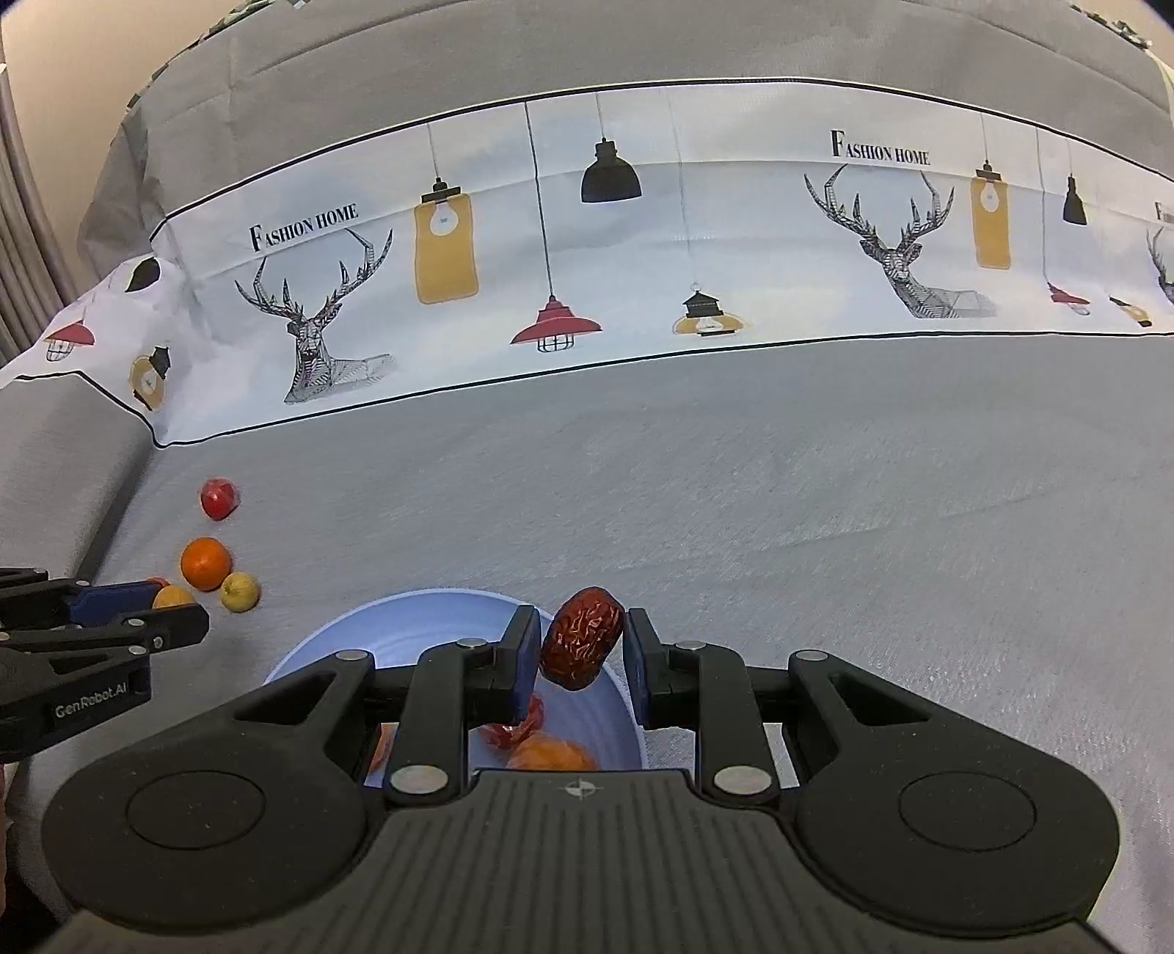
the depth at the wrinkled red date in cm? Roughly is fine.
14 cm.
